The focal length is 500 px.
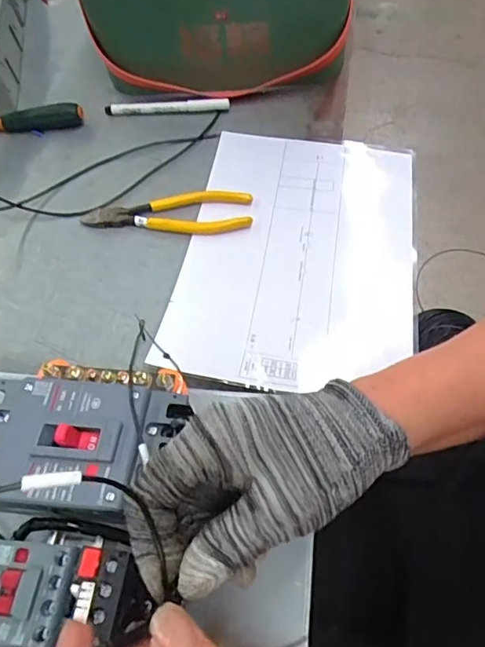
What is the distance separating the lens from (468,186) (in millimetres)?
1269

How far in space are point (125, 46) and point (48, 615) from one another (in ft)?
1.68

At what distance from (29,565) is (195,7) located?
49.3cm

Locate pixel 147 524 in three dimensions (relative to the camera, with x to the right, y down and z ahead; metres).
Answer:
(-0.040, 0.086, 0.223)

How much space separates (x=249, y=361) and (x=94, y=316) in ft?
0.48

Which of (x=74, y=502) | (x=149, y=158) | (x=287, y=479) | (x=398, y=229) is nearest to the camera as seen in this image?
(x=287, y=479)

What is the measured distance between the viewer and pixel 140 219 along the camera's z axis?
0.48m

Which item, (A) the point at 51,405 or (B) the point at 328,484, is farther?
(A) the point at 51,405

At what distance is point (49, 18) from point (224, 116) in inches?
12.54

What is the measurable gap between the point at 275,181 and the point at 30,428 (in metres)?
0.33

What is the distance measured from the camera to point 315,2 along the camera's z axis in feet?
1.73

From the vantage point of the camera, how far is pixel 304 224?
18.83 inches

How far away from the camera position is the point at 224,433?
9.00 inches

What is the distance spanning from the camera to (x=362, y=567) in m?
0.43

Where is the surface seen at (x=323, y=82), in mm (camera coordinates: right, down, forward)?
(97, -287, 576)

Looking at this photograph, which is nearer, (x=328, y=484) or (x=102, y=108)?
(x=328, y=484)

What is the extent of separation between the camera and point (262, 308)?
0.43 m

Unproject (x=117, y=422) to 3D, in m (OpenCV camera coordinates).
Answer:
(-0.075, 0.060, 0.315)

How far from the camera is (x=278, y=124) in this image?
21.43 inches

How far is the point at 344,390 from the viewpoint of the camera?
0.24 m

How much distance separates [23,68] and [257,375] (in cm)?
49.5

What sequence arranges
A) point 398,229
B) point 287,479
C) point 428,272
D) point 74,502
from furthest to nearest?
point 428,272, point 398,229, point 74,502, point 287,479

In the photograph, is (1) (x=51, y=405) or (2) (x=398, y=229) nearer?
(1) (x=51, y=405)
